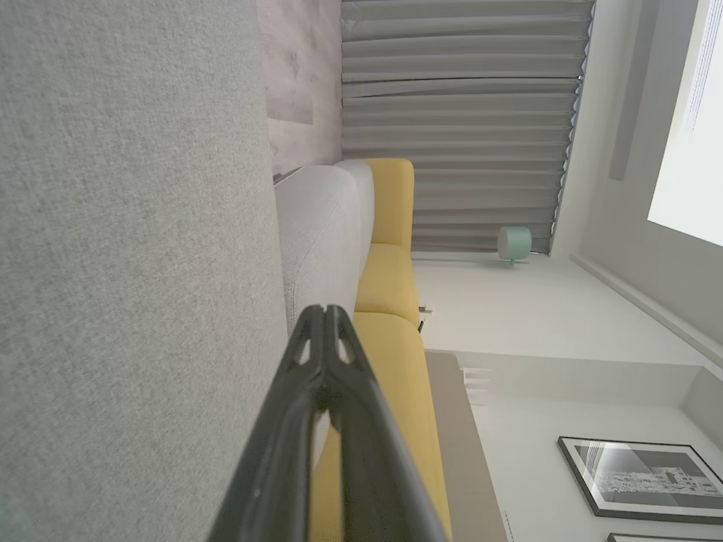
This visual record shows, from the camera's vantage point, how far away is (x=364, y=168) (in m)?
2.578

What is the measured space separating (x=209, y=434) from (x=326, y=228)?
699 mm

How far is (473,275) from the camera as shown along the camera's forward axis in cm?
323.5

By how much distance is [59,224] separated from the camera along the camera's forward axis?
112mm

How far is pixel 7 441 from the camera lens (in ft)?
0.306

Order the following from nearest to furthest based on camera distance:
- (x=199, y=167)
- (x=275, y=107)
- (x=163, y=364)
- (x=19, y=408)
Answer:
(x=19, y=408), (x=163, y=364), (x=199, y=167), (x=275, y=107)

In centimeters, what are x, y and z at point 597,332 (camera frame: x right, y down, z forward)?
(141.1, 37.1, 232.1)

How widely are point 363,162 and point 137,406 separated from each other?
281.5 cm

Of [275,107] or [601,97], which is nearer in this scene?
[275,107]

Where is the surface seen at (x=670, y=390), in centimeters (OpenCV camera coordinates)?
(165.1, 64.1, 205.4)

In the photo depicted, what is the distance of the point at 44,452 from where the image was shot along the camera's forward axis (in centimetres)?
10.5

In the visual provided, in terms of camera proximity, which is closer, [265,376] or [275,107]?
[265,376]

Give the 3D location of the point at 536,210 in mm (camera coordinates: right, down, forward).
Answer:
(1643, -571, 3674)

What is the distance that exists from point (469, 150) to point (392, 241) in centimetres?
130.6

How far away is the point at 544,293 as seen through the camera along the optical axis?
113.29 inches

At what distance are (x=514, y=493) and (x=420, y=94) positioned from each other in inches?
122.85

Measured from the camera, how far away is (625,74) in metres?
3.215

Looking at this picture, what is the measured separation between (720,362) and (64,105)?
9.092ft

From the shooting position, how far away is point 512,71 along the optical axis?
329.9cm

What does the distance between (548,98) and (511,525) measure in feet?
10.831

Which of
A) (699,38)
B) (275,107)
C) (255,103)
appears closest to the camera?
(255,103)

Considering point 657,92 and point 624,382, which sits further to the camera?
point 657,92

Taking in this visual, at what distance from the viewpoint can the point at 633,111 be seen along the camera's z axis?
311.1 centimetres
